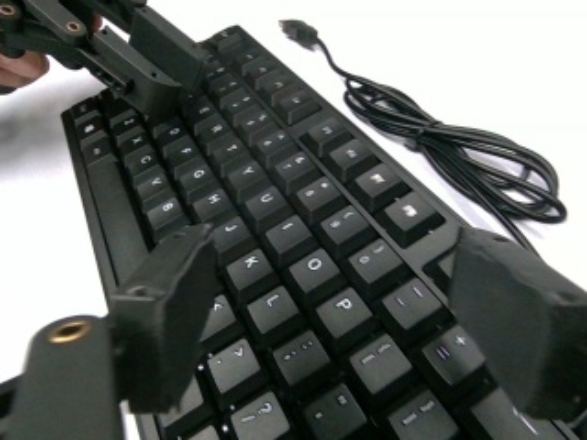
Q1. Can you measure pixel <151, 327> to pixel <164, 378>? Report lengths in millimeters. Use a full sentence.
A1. Measured point to point, pixel <151, 327> and pixel <164, 378> are 10 mm apart.

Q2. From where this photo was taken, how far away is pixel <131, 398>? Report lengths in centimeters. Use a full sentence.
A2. Relative to the camera, pixel <131, 398> sits at a depth of 6.7 cm.

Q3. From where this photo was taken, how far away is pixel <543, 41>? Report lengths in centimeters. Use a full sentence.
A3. The z-distance from the camera to pixel <543, 41> is 21.9 cm.

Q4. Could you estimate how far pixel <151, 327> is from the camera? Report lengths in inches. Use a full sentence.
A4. Looking through the camera, pixel <151, 327> is about 2.5 in away.

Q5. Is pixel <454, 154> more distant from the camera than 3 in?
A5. Yes

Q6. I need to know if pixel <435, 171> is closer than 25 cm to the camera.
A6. Yes

